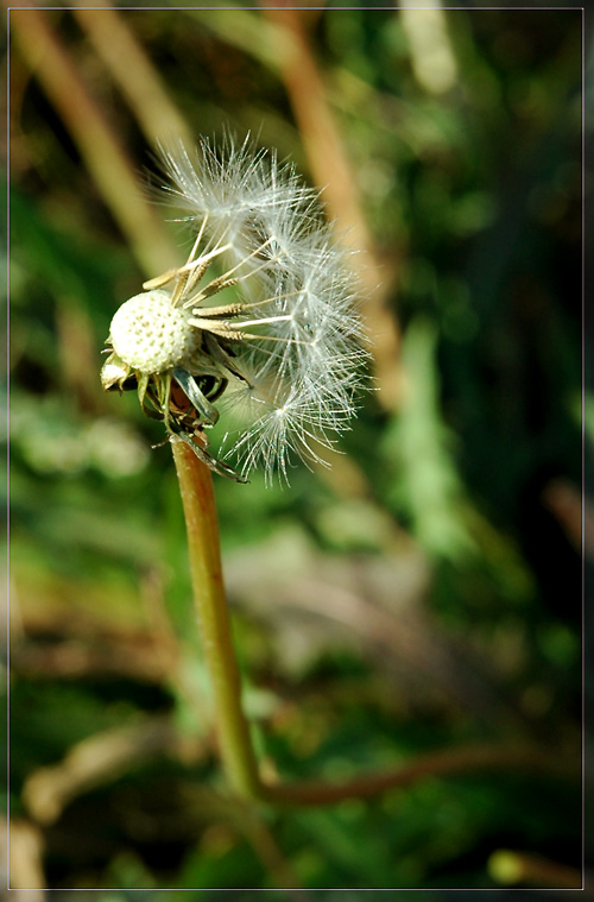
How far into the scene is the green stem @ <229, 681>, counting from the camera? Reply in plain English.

I'd say 14.7 cm.

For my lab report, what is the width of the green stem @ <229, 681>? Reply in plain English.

Around 0.5 cm, I'd say.

